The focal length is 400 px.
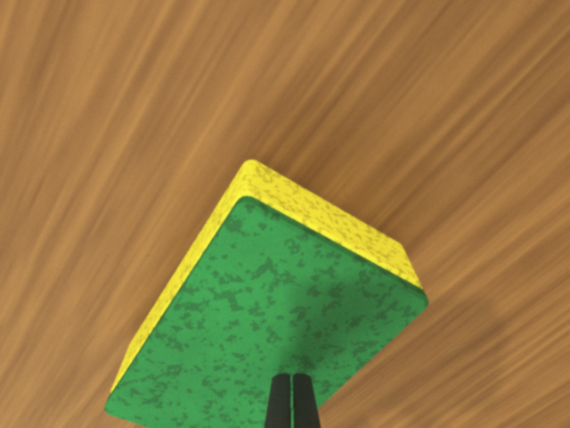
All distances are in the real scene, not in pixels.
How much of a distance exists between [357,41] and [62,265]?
0.135m

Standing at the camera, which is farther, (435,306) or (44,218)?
(435,306)

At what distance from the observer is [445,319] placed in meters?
0.175

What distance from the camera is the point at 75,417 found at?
0.204m

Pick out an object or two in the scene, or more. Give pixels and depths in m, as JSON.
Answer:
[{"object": "sponge", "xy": [264, 308], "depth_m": 0.125}]

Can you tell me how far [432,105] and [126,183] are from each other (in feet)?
0.347

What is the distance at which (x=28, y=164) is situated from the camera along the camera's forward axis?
5.28 inches

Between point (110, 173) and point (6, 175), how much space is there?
0.117ft

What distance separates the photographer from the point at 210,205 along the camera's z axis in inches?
5.65

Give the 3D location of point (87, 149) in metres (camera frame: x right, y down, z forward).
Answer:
(-0.066, -0.022, 0.132)

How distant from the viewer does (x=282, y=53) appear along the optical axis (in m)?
0.118

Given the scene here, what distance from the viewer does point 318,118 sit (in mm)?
128

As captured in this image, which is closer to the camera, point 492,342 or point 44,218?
point 44,218

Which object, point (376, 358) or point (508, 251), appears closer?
point (508, 251)

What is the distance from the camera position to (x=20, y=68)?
0.390ft

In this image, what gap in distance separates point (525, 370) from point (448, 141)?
132 millimetres

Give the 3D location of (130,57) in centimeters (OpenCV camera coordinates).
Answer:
(-4.6, -4.7, 11.8)

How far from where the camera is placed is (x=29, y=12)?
11.2cm
